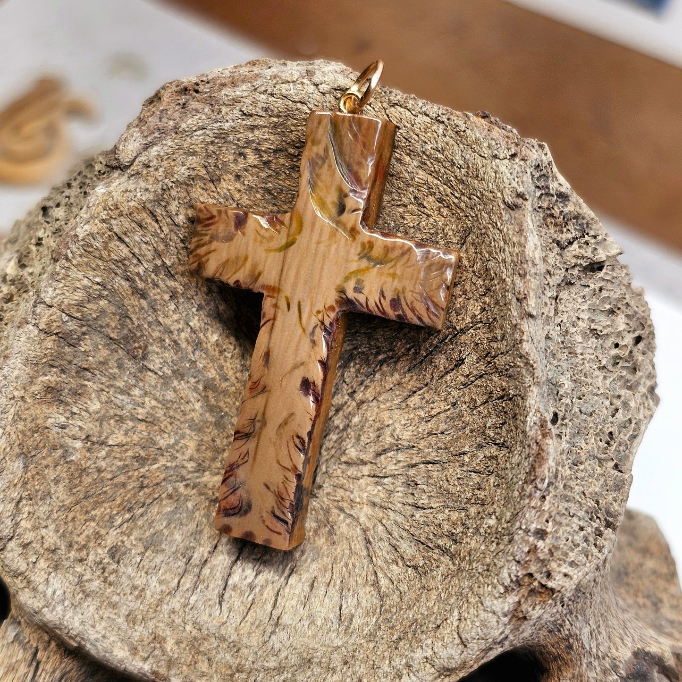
The range from the camera to the gold bail loop is 116 mm.
The camera sees the cross pendant at a depth of 116 mm.
Pixel (302, 547) lies at a distance from pixel (412, 568) of about 14 mm.
A straight line from the gold bail loop near (354, 90) to the cross pendant near (309, 312) would be 26 mm long.
In camera coordinates, pixel (130, 495) has a depth of 122 mm.
The distance from the camera to pixel (302, 547) is 123 mm.
